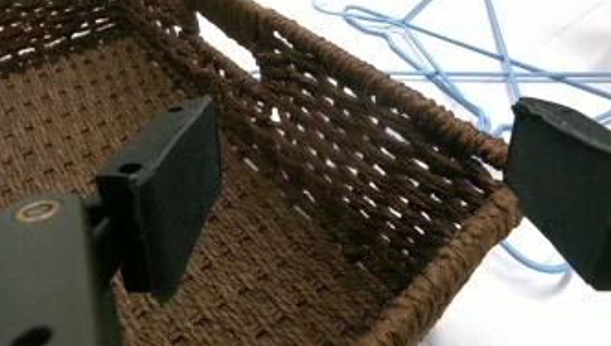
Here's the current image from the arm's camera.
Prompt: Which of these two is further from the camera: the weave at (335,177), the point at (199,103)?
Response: The farther one is the weave at (335,177).

